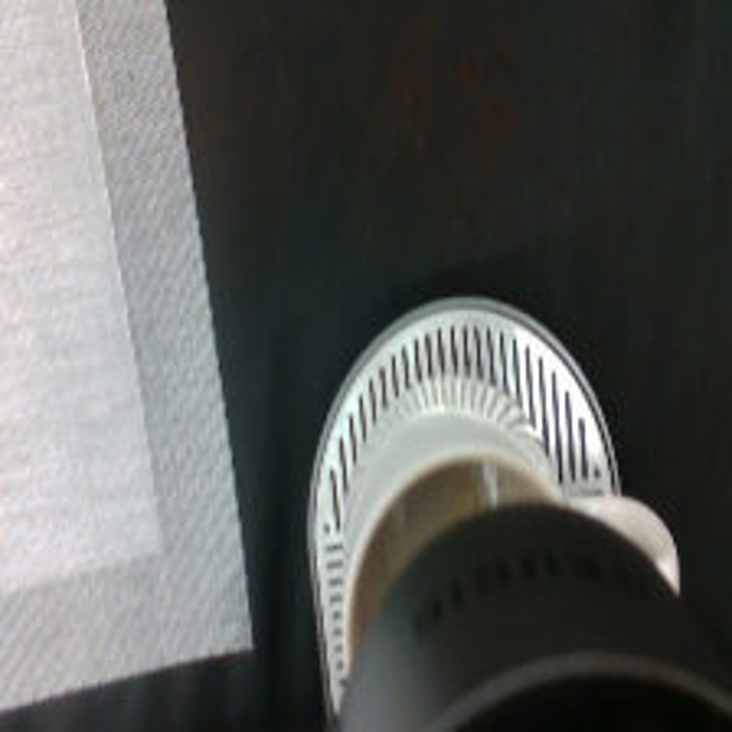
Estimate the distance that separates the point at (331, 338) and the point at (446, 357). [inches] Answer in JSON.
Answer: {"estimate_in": 2.4}
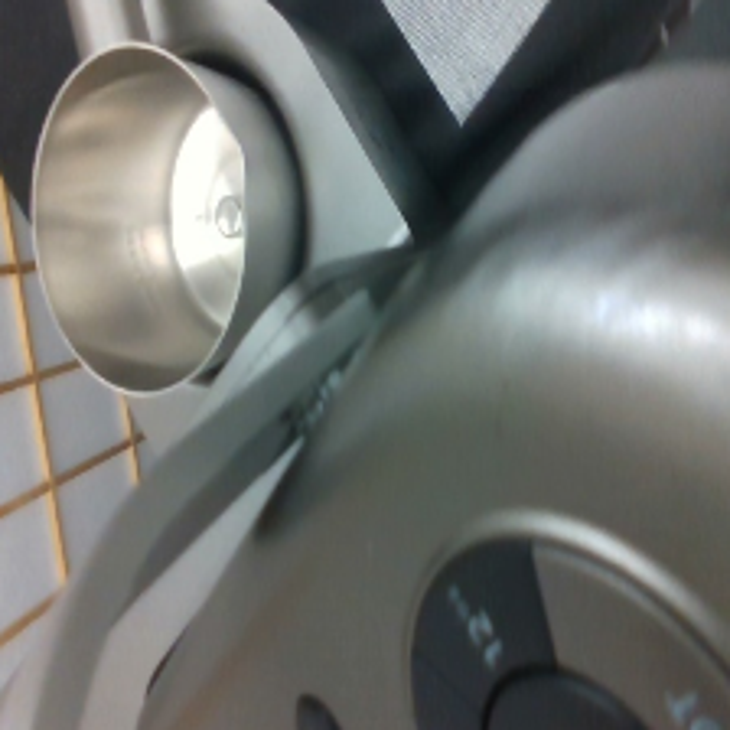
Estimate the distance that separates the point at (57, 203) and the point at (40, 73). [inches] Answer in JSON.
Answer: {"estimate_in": 9.3}
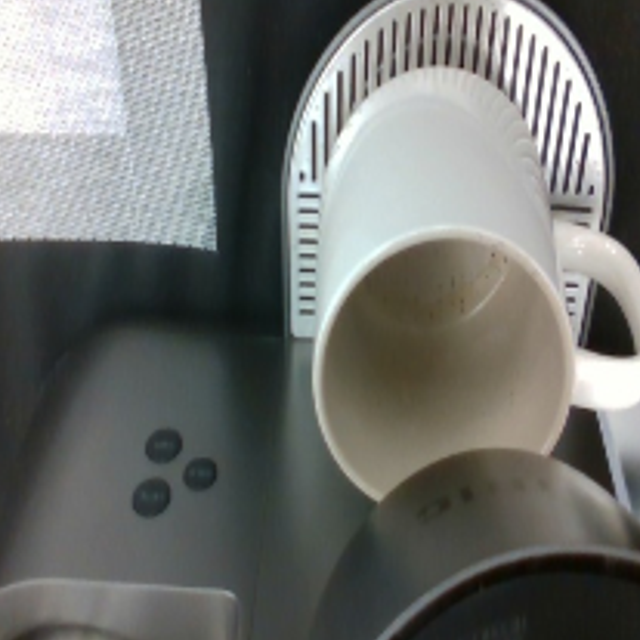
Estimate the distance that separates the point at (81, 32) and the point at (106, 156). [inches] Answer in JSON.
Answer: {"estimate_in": 1.7}
